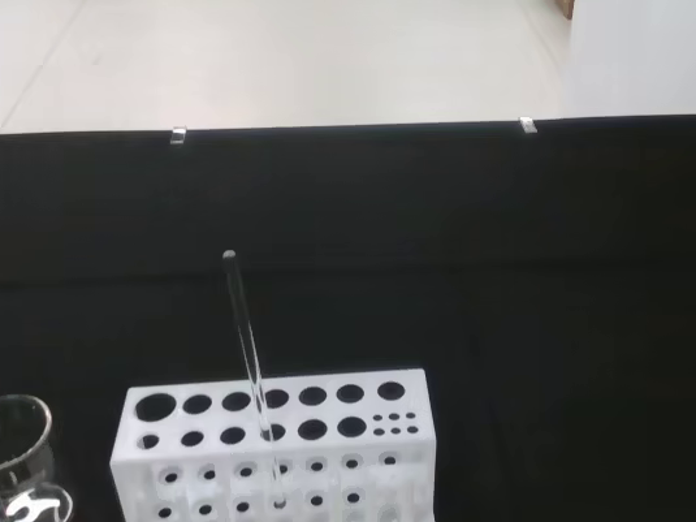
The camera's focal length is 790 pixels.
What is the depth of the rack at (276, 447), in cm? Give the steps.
Physical size ≈ 22.8 cm
Edge pixels: (113, 445), (436, 445)
Size in the image = 436 - 113 = 323 px
Distance from the camera = focal length × physical size / size in the image = 790 × 22.8 / 323 = 55.8 cm
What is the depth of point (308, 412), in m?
0.59
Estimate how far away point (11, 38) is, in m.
2.90
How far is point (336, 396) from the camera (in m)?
0.60
